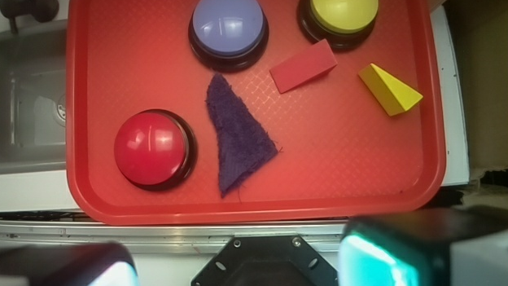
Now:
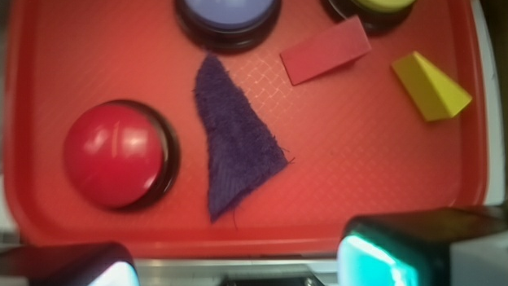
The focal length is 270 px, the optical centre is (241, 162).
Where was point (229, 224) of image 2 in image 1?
[235, 199]
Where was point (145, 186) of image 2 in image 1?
[171, 172]
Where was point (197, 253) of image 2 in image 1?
[211, 221]
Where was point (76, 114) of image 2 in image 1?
[119, 121]
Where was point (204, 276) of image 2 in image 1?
[217, 236]
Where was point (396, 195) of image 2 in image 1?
[366, 175]
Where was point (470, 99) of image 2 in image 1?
[420, 98]
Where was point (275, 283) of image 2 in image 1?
[270, 243]
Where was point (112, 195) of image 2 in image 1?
[150, 178]
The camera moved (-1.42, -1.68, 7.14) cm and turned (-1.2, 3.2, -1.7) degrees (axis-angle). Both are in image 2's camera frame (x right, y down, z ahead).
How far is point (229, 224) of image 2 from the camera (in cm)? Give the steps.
Match in image 1: (235, 199)
Lens distortion: small
Corrected for the turn = (235, 199) rotated by (1.2, -3.2, 1.7) degrees = (219, 193)
Parallax in y = 193 - 224 = -31 px
Pixels from centre = 193 - 162 = 31 px
Depth = (focal length * move down - pixels from centre * move ahead) / parallax = (270 * (-1.68) - 31 * 7.14) / (-31) = (-453.6 - 221.34) / (-31) = -674.94 / (-31) = 21.8 cm
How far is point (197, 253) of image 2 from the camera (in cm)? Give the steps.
Match in image 1: (211, 221)
Lens distortion: small
Corrected for the turn = (211, 221) rotated by (1.2, -3.2, 1.7) degrees = (194, 214)
Parallax in y = 214 - 253 = -39 px
Pixels from centre = 214 - 162 = 52 px
Depth = (focal length * move down - pixels from centre * move ahead) / parallax = (270 * (-1.68) - 52 * 7.14) / (-39) = (-453.6 - 371.28) / (-39) = -824.88 / (-39) = 21.2 cm
